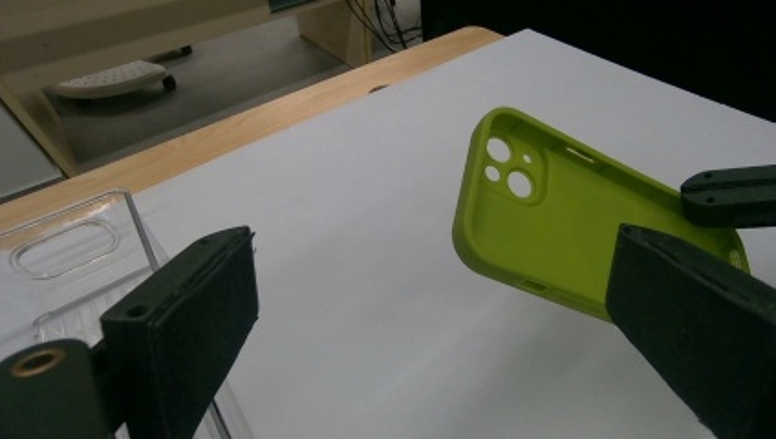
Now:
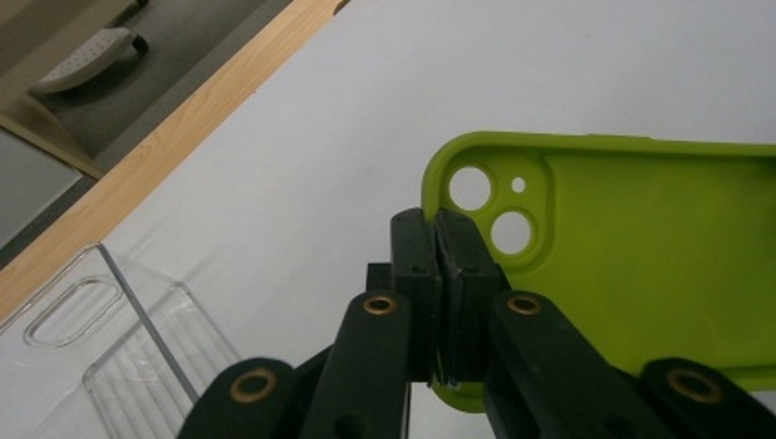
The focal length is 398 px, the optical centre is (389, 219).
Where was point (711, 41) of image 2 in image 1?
hidden
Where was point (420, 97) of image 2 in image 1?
[428, 168]
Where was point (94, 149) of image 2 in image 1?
[83, 156]
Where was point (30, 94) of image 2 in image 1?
[44, 92]
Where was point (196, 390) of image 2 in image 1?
hidden
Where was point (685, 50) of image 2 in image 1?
hidden
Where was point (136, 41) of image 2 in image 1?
[167, 79]
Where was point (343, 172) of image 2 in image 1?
[349, 206]
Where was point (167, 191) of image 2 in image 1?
[182, 182]
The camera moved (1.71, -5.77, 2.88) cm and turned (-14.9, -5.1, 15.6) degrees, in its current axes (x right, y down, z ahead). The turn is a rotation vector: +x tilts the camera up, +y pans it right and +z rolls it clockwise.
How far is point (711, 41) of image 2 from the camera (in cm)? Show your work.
Same point in image 1: hidden, so can't triangulate
Depth by eye ≈ 27.7 cm
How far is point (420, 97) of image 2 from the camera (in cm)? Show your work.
Same point in image 1: (428, 168)
Lens distortion: small
Without the rotation = (428, 168) rotated by (14.9, 5.1, -15.6) degrees = (437, 42)
Shift in y = 42 − 97 = -55 px
Pixels from centre = 42 − 219 = -177 px
Depth = (focal length × move down − pixels from centre × move ahead) ÷ shift = (398 × (-5.77) − (-177) × 2.88) ÷ (-55) = (-2296.46 − (-509.76)) ÷ (-55) = -1786.7 ÷ (-55) = 32.5 cm
